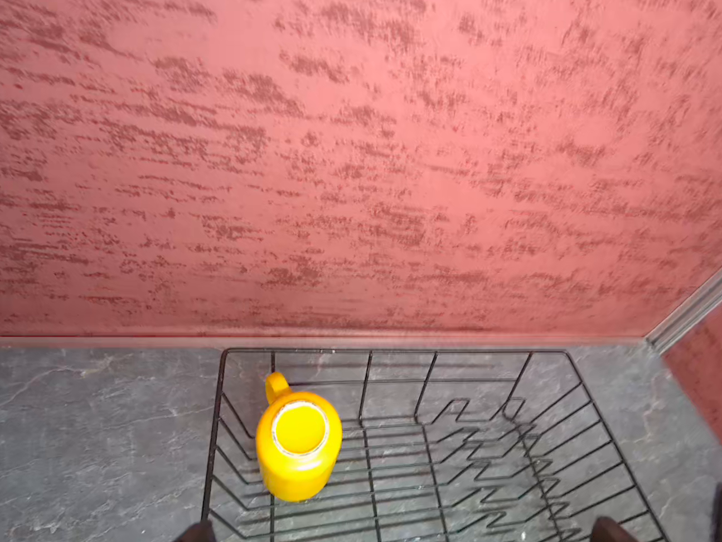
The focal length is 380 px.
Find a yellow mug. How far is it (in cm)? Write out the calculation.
Location: (299, 429)
Endpoints: (256, 432), (340, 447)
Span in pixels = √((340 - 256)² + (447 - 432)²) = 85 px
Physical span ≈ 7.8 cm
Distance = focal length × physical span / span in pixels = 380 × 7.8 / 85 = 34.9 cm
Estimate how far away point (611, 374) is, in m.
0.698
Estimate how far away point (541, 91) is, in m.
0.377
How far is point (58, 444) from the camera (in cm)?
40.2
